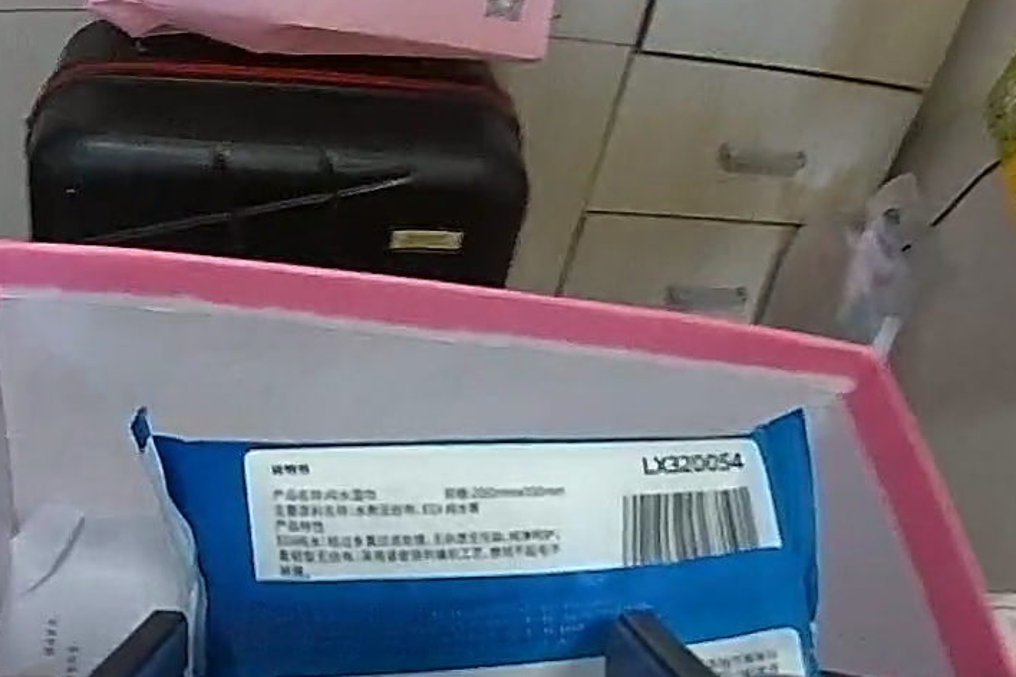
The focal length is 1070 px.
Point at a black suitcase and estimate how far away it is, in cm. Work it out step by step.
Pixel: (284, 171)
Endpoints: (26, 126), (529, 177)
Apparent span = √((529 - 26)² + (177 - 126)²) = 506 px
Real span ≈ 35.0 cm
Distance from the camera = focal length · real span / apparent span = 1070 · 35.0 / 506 = 74.0 cm
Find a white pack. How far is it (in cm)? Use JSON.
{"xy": [76, 604], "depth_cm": 26.5}
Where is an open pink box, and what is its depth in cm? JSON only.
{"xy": [385, 317], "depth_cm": 22.1}
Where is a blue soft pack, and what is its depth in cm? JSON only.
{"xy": [471, 590], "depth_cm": 15.4}
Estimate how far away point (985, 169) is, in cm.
91.1
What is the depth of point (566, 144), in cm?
98.2
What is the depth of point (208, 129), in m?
0.69
